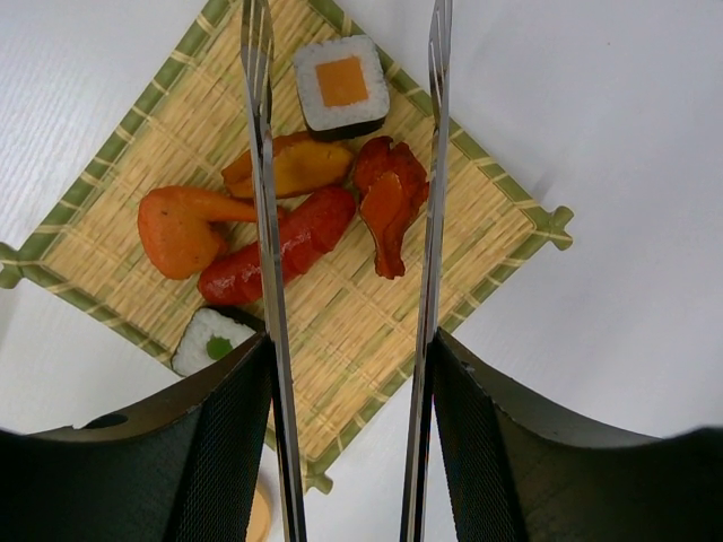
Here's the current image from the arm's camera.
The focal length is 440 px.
In this photo, of the surface at <209, 384> and the surface at <550, 133>, the one closer to the camera is the surface at <209, 384>.
Looking through the camera, the surface at <403, 258> is about 254 mm away.
The camera is separated from the surface at <471, 355> by 115 mm.
Of the surface at <165, 412> and the surface at <567, 296>, the one in front from the camera's view is the surface at <165, 412>.
Relative to the camera, the surface at <391, 277> sits at a depth of 239 mm.
The surface at <391, 277> and the surface at <550, 133> are 120 mm apart.
